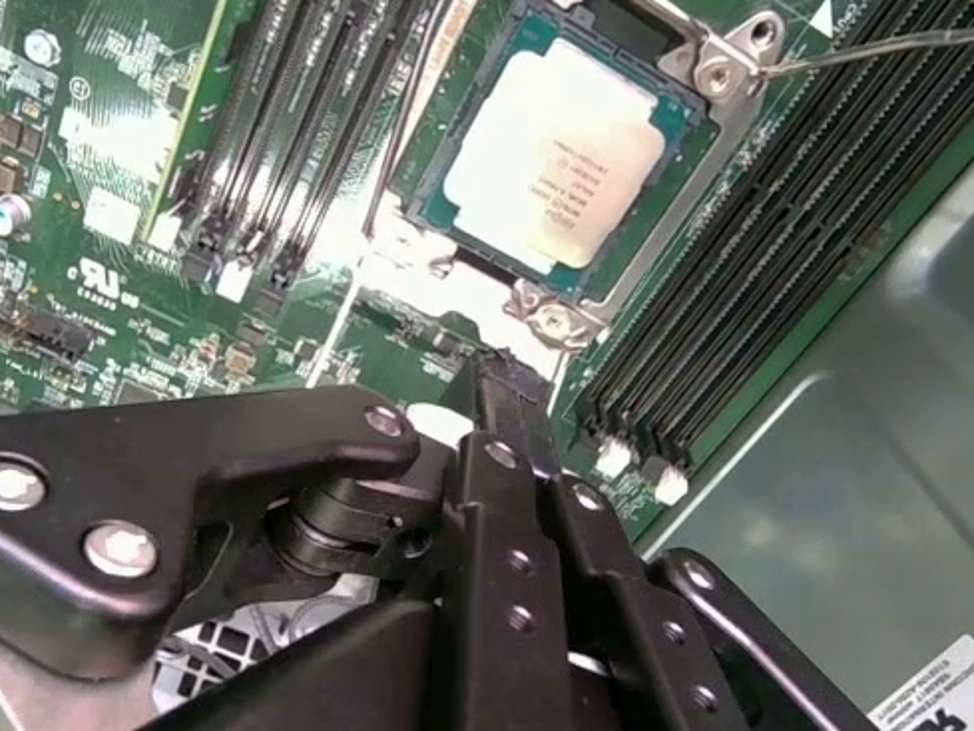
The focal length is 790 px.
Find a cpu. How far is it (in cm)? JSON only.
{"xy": [576, 154], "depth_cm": 18.7}
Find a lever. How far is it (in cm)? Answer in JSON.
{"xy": [929, 40], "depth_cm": 17.3}
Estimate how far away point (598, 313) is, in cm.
21.5
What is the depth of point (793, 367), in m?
0.223
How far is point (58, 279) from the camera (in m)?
0.220
